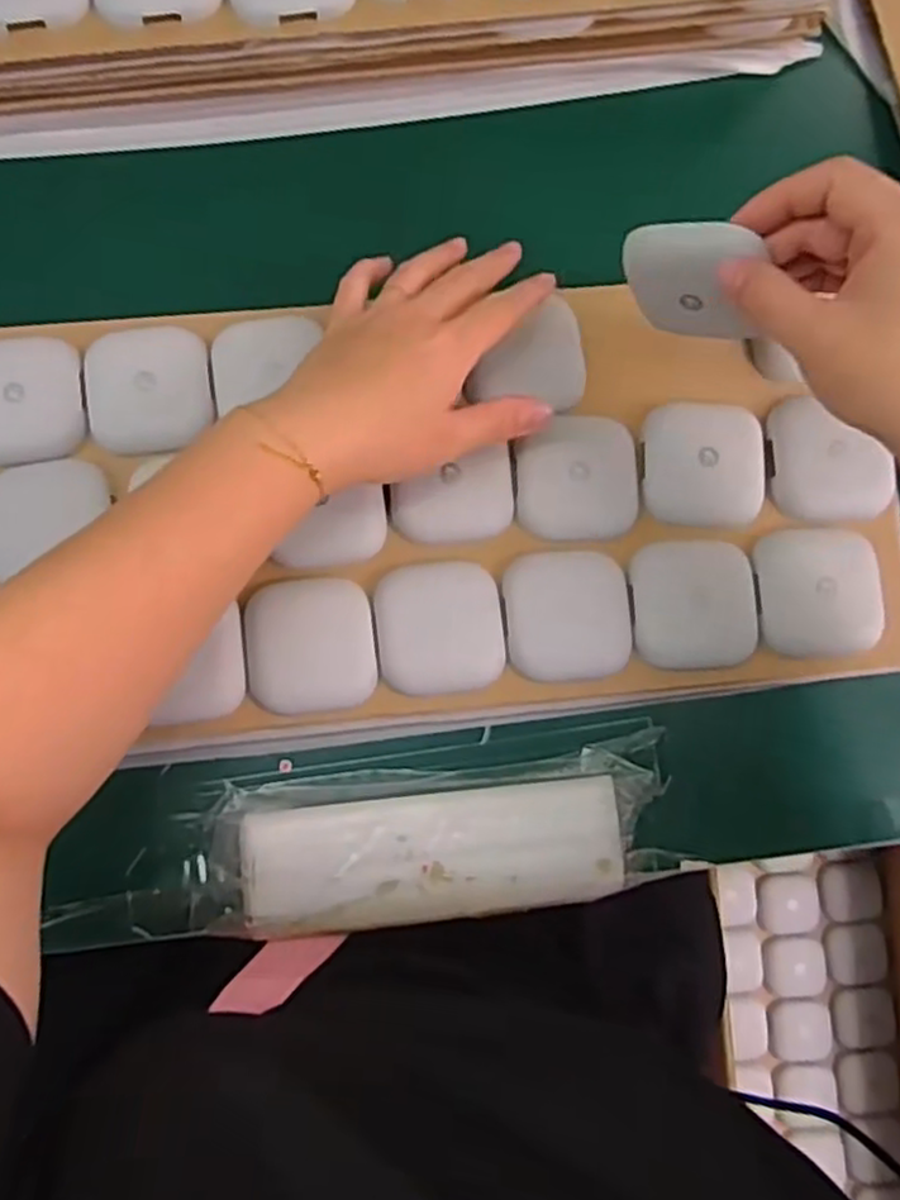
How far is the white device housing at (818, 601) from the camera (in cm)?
43.4
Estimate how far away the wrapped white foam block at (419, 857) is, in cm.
43.3
